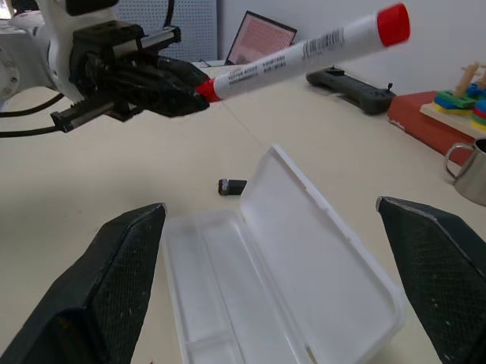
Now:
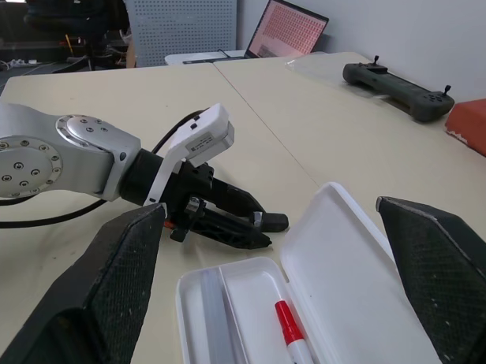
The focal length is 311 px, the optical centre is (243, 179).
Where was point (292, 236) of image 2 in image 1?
[248, 191]
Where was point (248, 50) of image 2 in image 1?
[228, 59]
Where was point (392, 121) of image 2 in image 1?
[345, 114]
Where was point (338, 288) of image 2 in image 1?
[277, 219]
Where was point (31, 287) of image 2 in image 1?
[51, 235]
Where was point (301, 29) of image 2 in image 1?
[274, 39]
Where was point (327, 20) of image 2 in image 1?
[295, 31]
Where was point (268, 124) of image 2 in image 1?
[239, 118]
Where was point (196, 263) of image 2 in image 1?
[178, 217]
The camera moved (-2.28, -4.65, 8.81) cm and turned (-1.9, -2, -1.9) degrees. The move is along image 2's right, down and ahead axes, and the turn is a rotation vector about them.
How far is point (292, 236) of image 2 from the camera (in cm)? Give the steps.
In image 1: (248, 191)
Lens distortion: small
Corrected for the turn = (248, 191) rotated by (1.9, 2, 1.9) degrees = (259, 181)
Parallax in y = 181 - 236 = -55 px
Pixels from centre = 181 - 179 = 2 px
Depth = (focal length × move down - pixels from centre × move ahead) / parallax = (311 × (-4.65) - 2 × 8.81) / (-55) = (-1446.15 - 17.62) / (-55) = -1463.77 / (-55) = 26.6 cm
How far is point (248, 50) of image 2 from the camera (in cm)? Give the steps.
In image 1: (228, 59)
Lens distortion: small
Corrected for the turn = (228, 59) rotated by (1.9, 2, 1.9) degrees = (243, 47)
Parallax in x = 243 - 248 = -5 px, too small to triangulate
Depth ≈ 121.2 cm
